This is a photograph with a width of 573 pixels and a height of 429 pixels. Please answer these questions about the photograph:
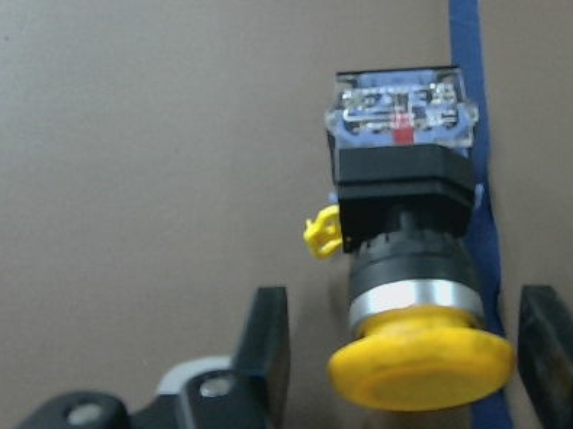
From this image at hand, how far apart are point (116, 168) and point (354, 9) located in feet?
0.30

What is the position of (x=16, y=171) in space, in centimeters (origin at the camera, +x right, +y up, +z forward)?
(-7.7, 1.3, 20.2)

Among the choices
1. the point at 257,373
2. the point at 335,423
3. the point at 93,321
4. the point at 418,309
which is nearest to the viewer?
the point at 257,373

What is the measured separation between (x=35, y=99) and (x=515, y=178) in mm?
147

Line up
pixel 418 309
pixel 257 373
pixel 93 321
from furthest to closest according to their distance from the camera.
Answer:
pixel 93 321 → pixel 418 309 → pixel 257 373

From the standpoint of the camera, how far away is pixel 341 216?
15.4cm

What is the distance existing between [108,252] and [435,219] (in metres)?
0.09

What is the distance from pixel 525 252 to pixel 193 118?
0.10m

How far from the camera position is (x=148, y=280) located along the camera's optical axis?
0.18m

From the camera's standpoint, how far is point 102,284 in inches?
7.10

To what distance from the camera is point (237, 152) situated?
196 millimetres

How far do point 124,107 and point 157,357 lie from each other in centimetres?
8.1

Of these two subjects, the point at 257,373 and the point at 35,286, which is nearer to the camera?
the point at 257,373

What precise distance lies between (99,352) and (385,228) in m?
0.08

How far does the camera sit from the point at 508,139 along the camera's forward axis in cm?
18.7

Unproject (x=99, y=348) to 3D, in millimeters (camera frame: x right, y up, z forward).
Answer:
(-45, -32, 172)

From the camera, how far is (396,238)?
0.14m

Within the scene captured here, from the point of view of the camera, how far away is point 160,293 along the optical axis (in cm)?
17.7

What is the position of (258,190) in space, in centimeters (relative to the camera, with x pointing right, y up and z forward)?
(-0.8, 0.7, 18.9)

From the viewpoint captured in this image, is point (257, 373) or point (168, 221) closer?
point (257, 373)

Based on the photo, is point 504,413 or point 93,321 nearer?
point 504,413

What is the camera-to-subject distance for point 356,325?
140 mm

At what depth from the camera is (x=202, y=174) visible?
0.19 metres
